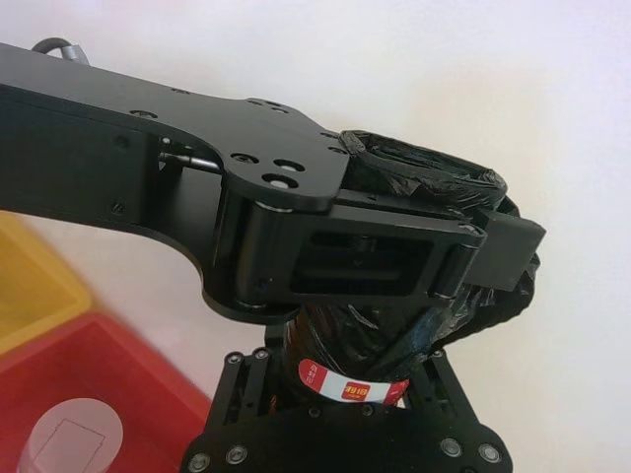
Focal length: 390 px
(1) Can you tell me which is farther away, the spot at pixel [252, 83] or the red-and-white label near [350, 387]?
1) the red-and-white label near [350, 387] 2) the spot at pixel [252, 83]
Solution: 2
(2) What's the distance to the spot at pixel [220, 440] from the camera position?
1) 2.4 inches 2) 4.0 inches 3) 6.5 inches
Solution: 2
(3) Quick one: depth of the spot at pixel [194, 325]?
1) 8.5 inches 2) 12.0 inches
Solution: 2
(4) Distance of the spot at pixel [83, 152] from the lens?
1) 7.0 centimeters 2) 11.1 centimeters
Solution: 1
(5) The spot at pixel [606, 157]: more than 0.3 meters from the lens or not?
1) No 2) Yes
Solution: 1
